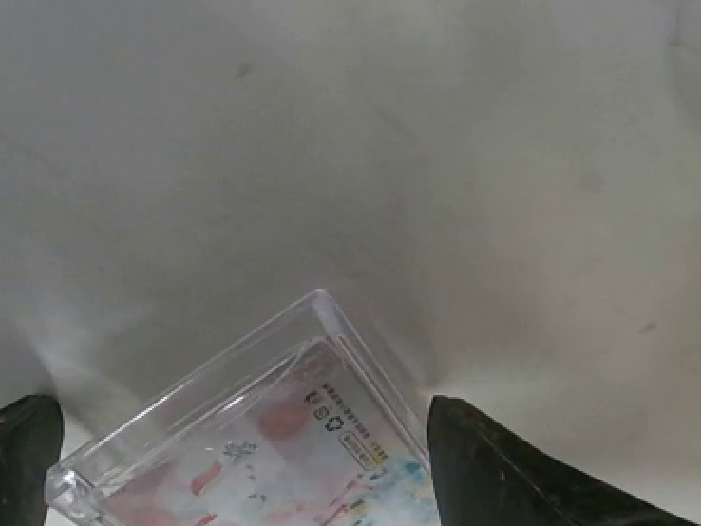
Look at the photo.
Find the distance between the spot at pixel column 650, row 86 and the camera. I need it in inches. 5.0 inches
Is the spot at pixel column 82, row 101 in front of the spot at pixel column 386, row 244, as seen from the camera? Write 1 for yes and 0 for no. 1
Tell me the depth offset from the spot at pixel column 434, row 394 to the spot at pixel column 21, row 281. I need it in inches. -1.3 inches
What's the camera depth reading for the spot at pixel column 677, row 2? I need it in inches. 4.7 inches
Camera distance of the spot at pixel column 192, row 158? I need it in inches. 4.7 inches
